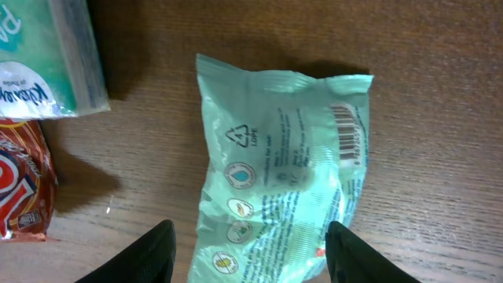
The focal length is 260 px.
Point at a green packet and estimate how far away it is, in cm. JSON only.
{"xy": [285, 118], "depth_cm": 10.1}
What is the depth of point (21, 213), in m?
0.15
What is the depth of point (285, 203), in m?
0.11
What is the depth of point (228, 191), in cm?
10.9
